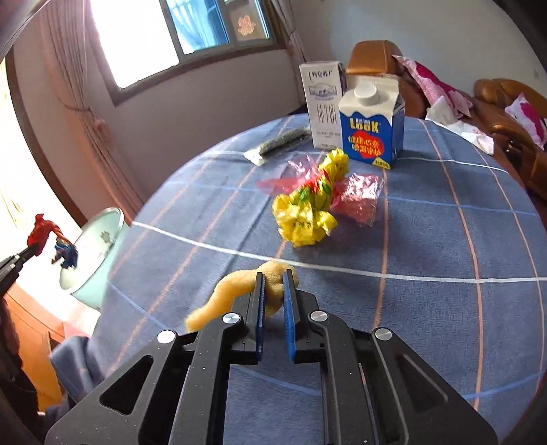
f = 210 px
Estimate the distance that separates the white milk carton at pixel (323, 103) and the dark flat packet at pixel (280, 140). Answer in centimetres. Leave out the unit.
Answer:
9.3
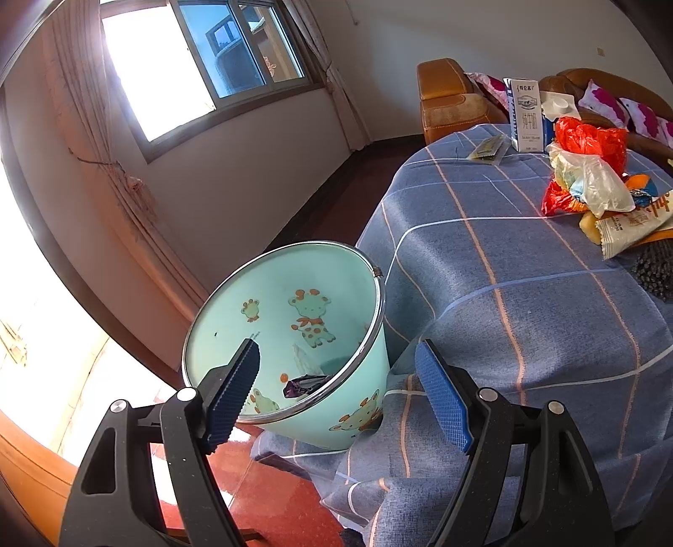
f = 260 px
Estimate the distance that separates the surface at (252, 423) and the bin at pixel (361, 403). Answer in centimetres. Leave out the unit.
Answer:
10.0
